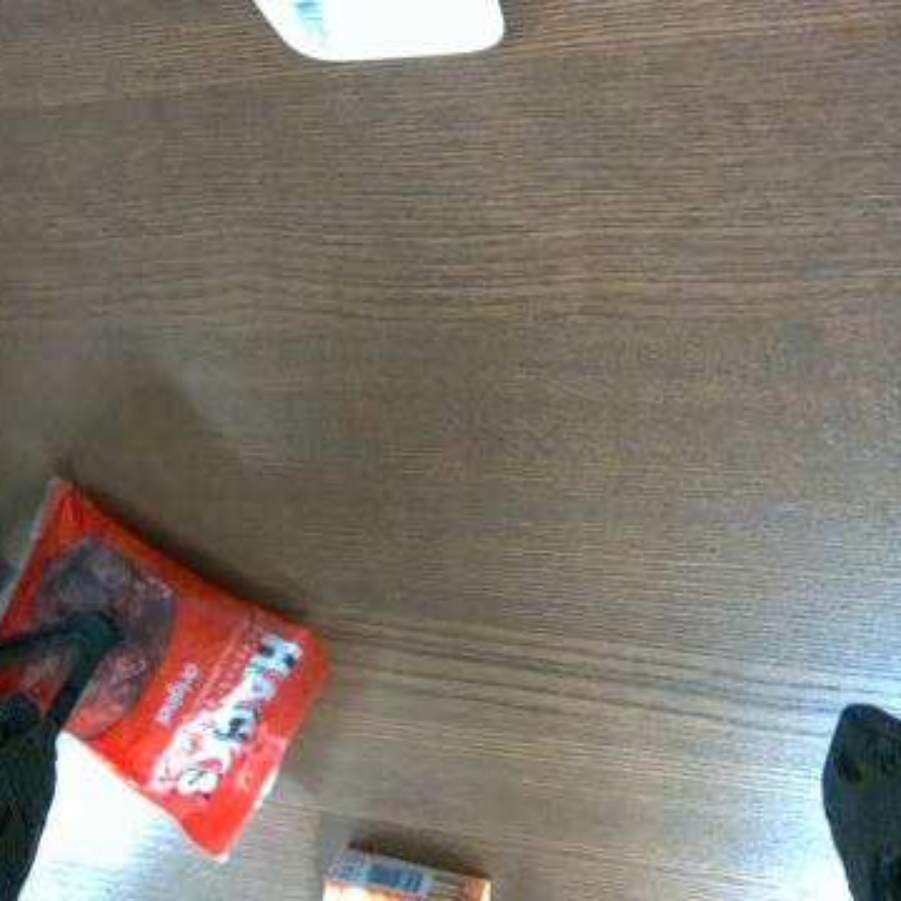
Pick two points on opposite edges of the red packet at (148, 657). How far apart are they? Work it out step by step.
Real size ≈ 8.7 cm
Edge pixels: (93, 747), (197, 579)
Size in pixels = √((197 - 93)² + (747 - 579)²) = 198 px
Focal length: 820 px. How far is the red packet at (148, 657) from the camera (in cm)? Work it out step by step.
Depth = focal length × real size / size in pixels = 820 × 8.7 / 198 = 36.0 cm
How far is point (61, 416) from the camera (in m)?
0.40
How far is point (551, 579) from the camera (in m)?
0.35
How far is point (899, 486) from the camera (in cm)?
30.8
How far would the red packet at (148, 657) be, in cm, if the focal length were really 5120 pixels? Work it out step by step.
Depth = focal length × real size / size in pixels = 5120 × 8.7 / 198 = 225.0 cm
